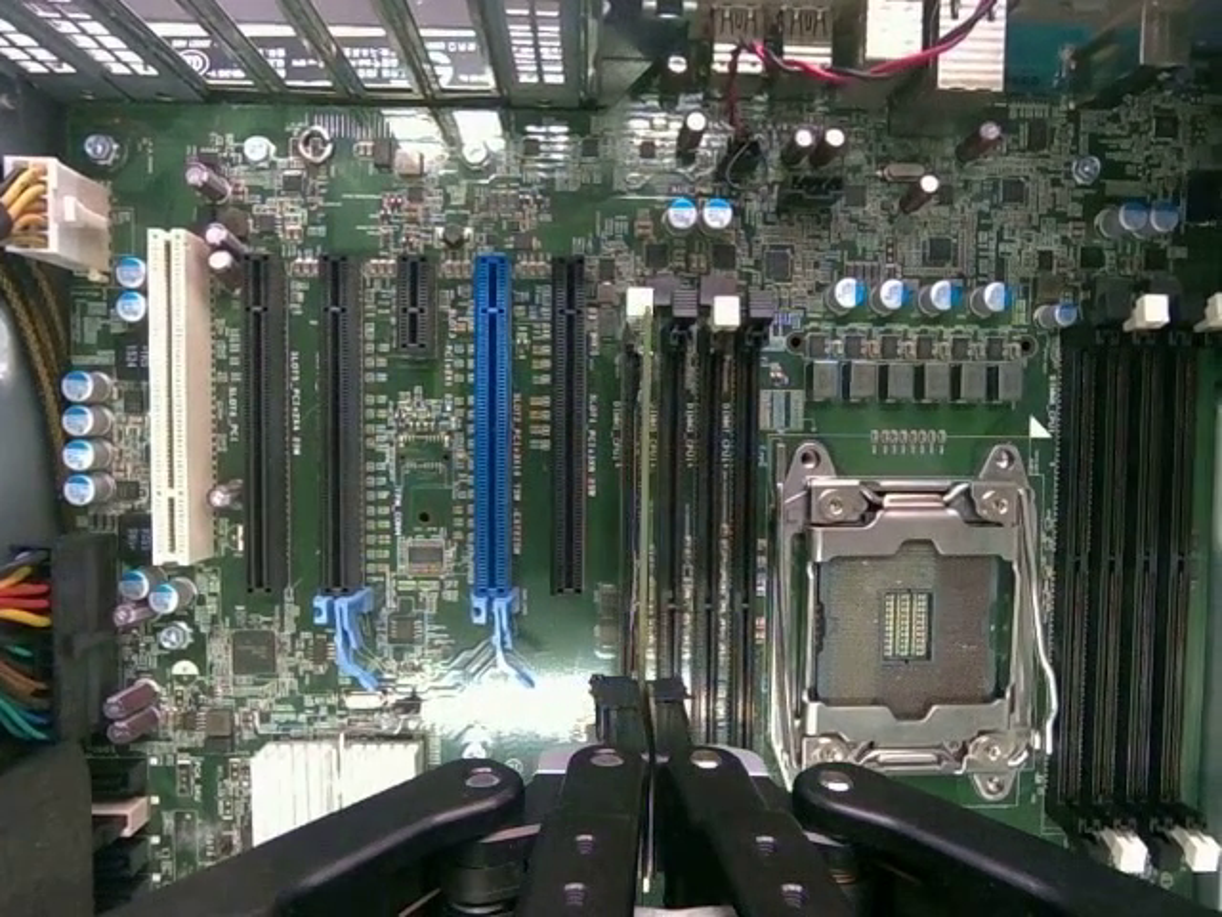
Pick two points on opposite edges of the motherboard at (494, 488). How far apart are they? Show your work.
True size ~ 31.3 cm
Edges: (73, 494), (1207, 478)
Size in pixels = sqrt((1207 - 73)**2 + (494 - 478)**2) = 1134 px
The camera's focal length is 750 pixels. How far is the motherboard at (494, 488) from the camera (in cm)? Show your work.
Depth = focal length * true size / size in pixels = 750 * 31.3 / 1134 = 20.7 cm
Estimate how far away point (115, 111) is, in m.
0.20
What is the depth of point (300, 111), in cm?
20.1
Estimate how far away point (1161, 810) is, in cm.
21.1
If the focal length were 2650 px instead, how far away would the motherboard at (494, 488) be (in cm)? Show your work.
Depth = focal length * true size / size in pixels = 2650 * 31.3 / 1134 = 73.1 cm
